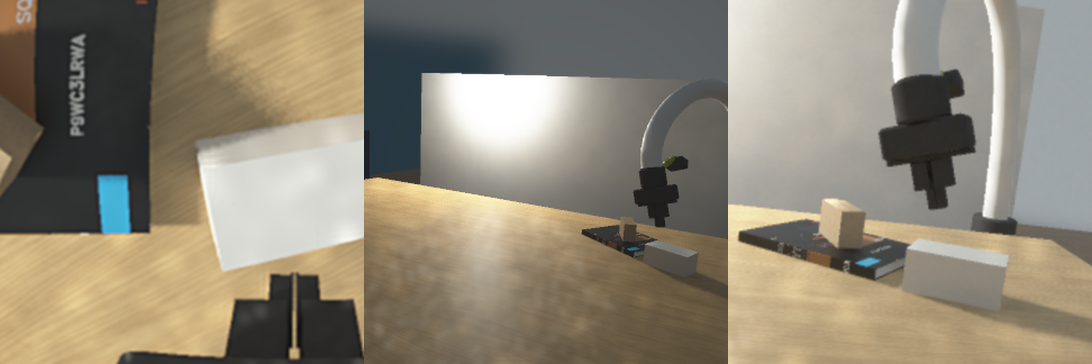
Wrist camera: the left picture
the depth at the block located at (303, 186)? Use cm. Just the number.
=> 19
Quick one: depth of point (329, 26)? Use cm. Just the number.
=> 21
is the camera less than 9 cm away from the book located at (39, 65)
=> No
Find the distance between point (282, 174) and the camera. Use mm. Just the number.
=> 189
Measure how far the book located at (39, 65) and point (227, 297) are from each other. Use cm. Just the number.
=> 19
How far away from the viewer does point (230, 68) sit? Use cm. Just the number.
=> 22
